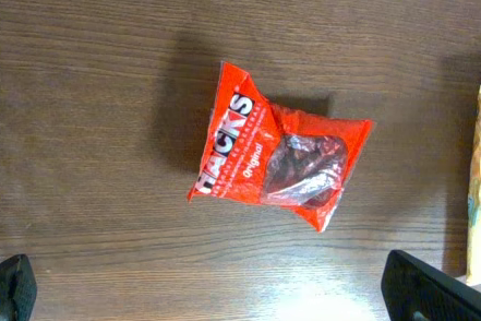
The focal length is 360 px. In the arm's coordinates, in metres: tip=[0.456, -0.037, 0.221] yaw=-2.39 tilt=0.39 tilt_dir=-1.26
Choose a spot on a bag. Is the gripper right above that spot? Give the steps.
Bag: at (281, 152)
Going straight down, the gripper lands at: (166, 158)
Offset right in the image: about 0.097 m
Offset up in the image: about 0.009 m
Image right, in the arm's axes = (cos(yaw), sin(yaw)) = (cos(-2.39), sin(-2.39)) = (-0.731, -0.683)
Image up, in the arm's axes = (-sin(yaw), cos(yaw)) = (0.683, -0.731)
Move = offset right * image right + offset up * image up = 0.097 * (-0.731, -0.683) + 0.009 * (0.683, -0.731) = (-0.065, -0.073) m
Target = tip + move = (0.456, -0.037) + (-0.065, -0.073) = (0.391, -0.110) m
Distance to move = sqrt((-0.065)^2 + (-0.073)^2) = 0.098 m
Lined up (within 0.02 m)? 0.098 >= 0.02, so no
